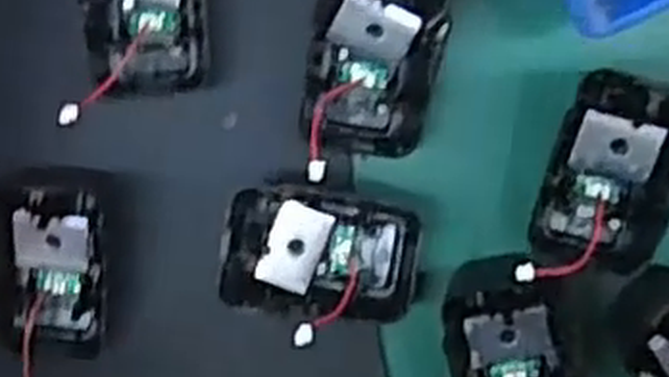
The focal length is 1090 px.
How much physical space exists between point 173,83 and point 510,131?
123mm

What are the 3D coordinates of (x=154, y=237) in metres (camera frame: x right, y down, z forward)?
(-0.065, 0.018, 0.392)

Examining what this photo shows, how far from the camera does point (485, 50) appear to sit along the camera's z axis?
40.0 centimetres

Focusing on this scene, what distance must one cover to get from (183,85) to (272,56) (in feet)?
0.114

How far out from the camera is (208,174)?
39.3 cm

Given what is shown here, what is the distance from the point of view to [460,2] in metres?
0.399

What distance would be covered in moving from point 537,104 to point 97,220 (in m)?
0.164

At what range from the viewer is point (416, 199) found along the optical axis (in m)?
0.403

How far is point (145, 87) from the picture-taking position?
384 mm

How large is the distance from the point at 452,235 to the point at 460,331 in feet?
0.127

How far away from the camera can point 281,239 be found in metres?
0.377

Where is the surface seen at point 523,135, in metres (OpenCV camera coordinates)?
(0.068, -0.019, 0.400)

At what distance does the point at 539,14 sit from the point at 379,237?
0.099 metres

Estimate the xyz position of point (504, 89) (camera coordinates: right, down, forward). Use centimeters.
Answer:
(6.2, -3.6, 39.9)

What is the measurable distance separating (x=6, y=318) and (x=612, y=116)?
22.3cm

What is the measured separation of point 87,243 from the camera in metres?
0.381

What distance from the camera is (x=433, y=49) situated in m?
0.368

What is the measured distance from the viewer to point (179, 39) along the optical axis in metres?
0.379
